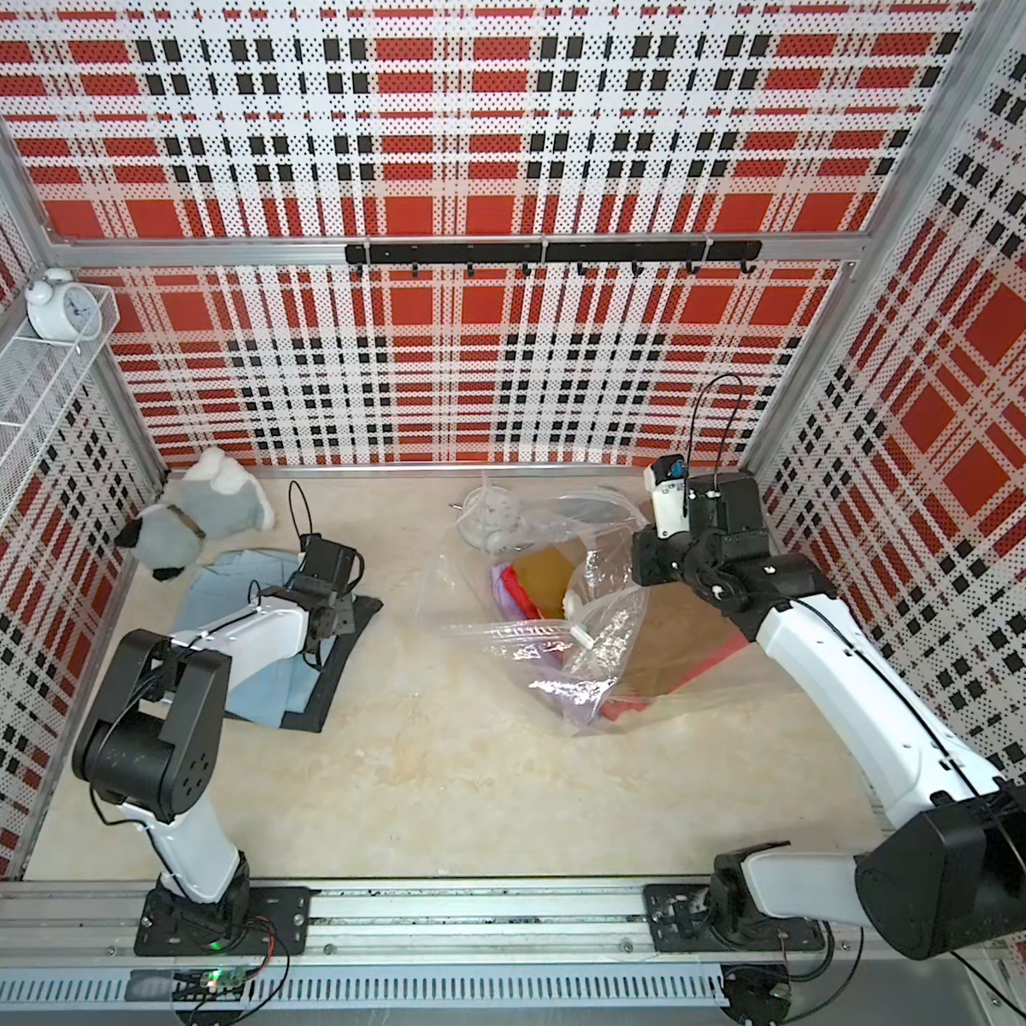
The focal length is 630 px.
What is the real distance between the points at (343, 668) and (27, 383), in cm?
58.3
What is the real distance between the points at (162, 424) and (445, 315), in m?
0.578
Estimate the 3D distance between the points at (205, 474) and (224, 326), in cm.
25.2
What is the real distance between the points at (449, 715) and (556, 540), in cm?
30.1
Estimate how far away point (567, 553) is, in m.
0.944
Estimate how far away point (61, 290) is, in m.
0.819
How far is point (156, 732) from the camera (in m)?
0.498
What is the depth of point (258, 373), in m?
1.118
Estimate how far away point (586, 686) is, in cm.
78.8
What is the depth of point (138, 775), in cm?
47.6
